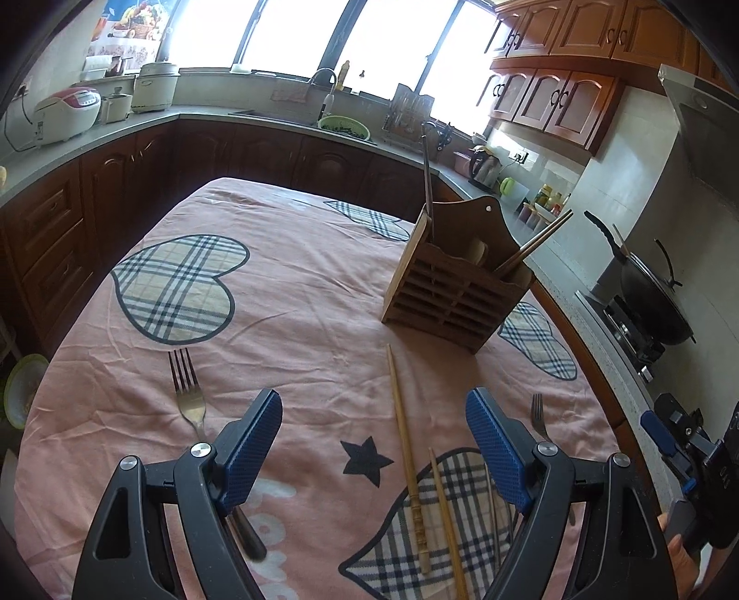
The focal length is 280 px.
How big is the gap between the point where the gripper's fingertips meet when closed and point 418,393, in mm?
193

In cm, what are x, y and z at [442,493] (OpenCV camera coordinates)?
(6.5, 16.2, 22.2)

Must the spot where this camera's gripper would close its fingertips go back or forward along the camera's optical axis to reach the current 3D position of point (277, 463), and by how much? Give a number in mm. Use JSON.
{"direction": "forward", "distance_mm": 70}

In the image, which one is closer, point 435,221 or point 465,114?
point 435,221

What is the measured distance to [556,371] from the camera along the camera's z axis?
0.45 metres

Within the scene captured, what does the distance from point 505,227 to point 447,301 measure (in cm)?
13.2

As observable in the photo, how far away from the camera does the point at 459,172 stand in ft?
5.70

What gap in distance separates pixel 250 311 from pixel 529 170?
1.97 meters

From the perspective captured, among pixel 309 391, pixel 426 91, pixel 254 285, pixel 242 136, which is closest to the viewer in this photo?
pixel 309 391

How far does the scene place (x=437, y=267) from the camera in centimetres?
32.4

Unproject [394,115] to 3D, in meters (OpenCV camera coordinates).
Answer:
(0.153, -1.323, 1.554)

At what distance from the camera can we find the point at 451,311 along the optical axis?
14.30 inches

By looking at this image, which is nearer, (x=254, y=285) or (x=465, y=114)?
(x=254, y=285)

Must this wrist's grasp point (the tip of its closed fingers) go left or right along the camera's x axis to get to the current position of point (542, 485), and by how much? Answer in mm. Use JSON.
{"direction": "right", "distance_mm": 47}

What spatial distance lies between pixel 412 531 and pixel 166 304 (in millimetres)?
334

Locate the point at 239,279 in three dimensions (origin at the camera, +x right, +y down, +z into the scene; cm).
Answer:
(-16.6, -4.6, 33.4)

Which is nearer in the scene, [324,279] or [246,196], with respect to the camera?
[324,279]

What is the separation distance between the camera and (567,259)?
968 mm

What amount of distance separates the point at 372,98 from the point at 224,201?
1.63m

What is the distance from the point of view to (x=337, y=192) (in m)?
1.43

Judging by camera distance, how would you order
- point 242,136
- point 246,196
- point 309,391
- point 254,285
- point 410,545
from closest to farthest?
point 410,545 → point 309,391 → point 254,285 → point 246,196 → point 242,136

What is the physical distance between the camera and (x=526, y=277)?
32.8 cm

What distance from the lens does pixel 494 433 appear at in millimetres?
85

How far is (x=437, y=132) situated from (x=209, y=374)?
6.692 feet

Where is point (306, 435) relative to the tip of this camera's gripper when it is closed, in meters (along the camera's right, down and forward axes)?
(-0.055, 0.068, 0.098)

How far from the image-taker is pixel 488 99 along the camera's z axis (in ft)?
4.98

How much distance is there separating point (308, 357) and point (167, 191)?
5.246ft
